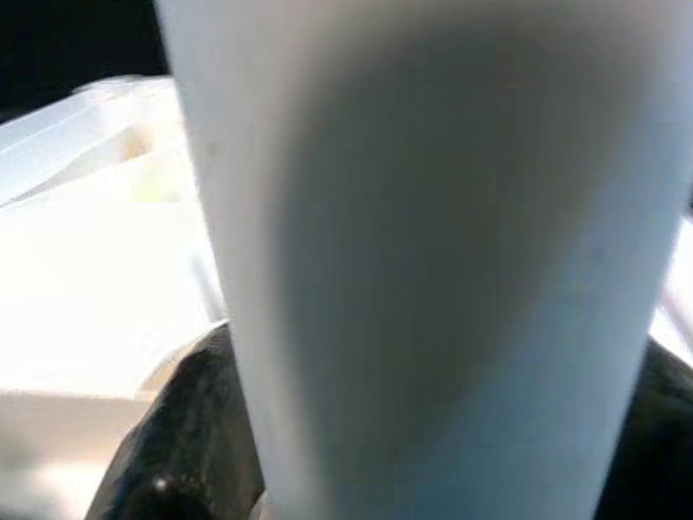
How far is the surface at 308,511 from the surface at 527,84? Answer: 5.4cm
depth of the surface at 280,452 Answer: 6.2cm
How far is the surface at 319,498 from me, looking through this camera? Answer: 6.1cm
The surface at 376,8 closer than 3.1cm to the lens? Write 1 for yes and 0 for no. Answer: 0
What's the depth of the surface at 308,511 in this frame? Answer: 6.2cm
